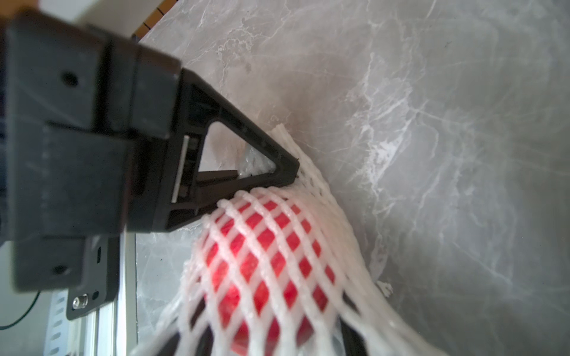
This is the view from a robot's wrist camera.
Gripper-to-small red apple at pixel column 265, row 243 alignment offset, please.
0.2 inches left, then 1.1 inches up
